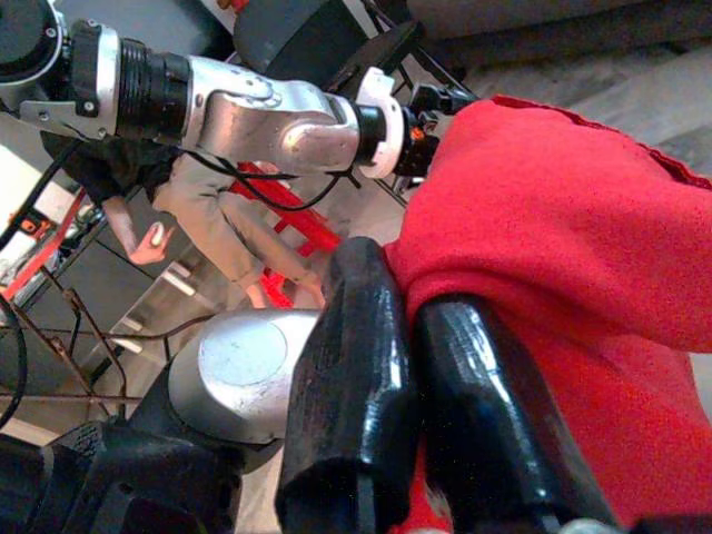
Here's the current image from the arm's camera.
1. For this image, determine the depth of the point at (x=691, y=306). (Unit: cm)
7
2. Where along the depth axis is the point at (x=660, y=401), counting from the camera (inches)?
3
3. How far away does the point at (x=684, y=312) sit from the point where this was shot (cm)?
7
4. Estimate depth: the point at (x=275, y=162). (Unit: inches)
13
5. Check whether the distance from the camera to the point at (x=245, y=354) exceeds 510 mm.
No
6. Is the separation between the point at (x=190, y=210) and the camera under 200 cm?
Yes
